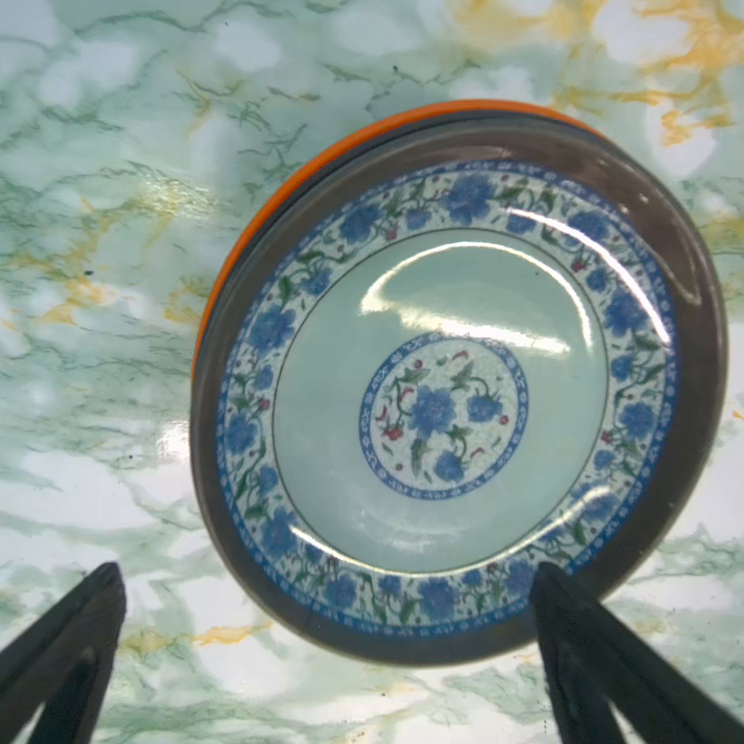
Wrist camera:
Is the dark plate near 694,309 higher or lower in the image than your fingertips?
In the image, the dark plate near 694,309 appears higher than the fingertips.
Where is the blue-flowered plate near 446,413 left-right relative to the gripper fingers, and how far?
Around 3.9 cm right.
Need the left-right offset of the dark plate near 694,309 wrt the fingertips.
Looks like 10.4 cm right.
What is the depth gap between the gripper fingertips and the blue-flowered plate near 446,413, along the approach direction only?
It's 4.3 cm.
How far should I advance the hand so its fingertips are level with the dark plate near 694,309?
Approx. 4.5 cm.
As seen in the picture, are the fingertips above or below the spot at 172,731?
The fingertips appear above the spot at 172,731 in the picture.
